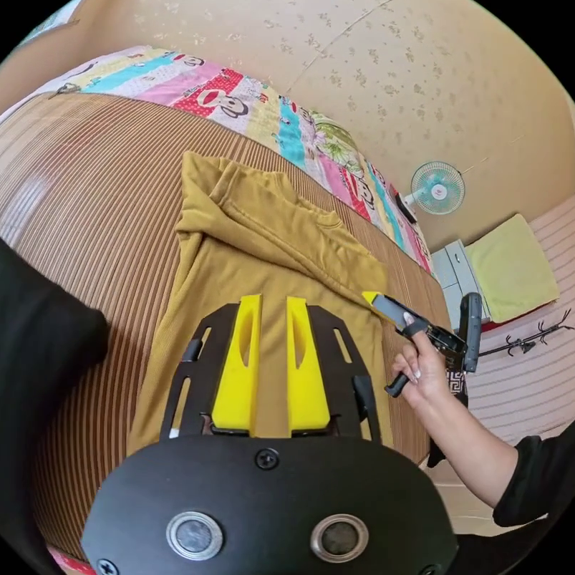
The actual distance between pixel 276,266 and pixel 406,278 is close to 615 millimeters.
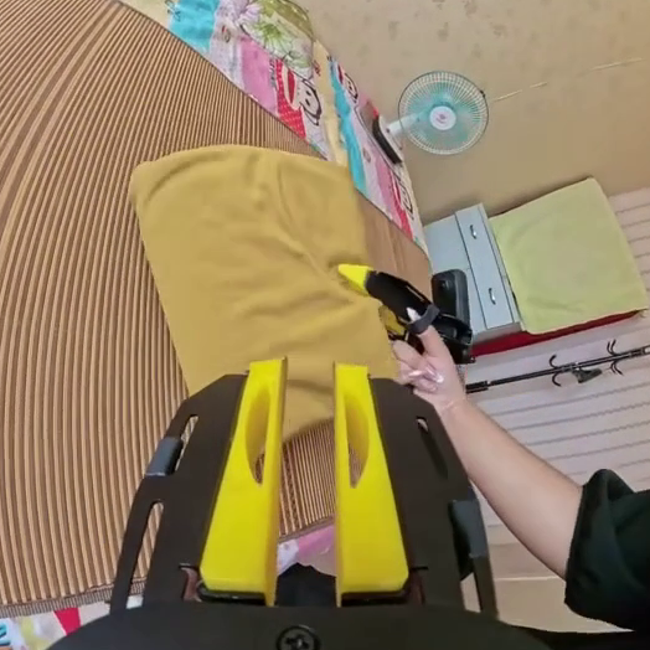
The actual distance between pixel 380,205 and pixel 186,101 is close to 738 millimeters.
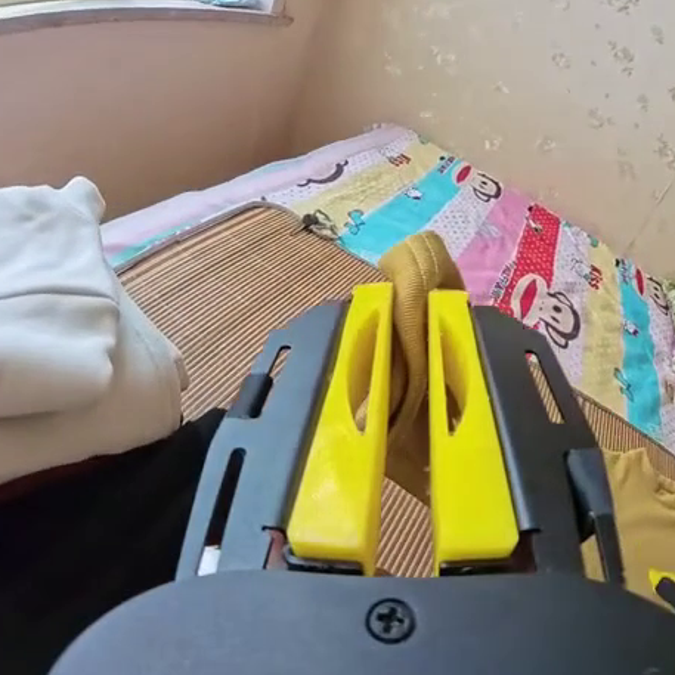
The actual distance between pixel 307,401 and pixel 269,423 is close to 9 millimeters.
